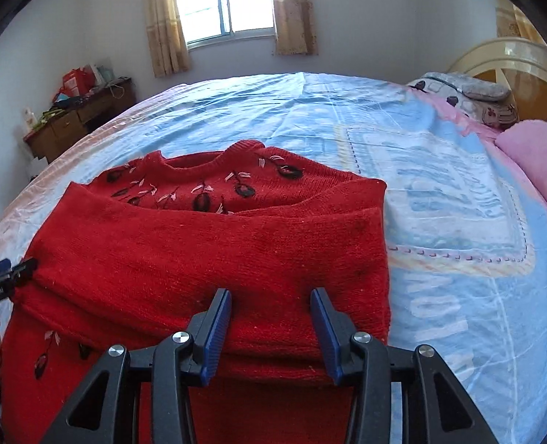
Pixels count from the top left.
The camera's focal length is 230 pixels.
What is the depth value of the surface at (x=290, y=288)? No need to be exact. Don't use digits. One hundred ten millimetres
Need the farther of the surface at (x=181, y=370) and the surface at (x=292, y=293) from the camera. The surface at (x=292, y=293)
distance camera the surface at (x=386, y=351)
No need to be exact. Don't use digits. Sixty-one millimetres
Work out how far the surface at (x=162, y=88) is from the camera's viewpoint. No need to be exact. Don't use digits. One thousand seven hundred sixty-nine millimetres
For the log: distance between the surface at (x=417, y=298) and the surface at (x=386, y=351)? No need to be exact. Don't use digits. Eighty-seven millimetres
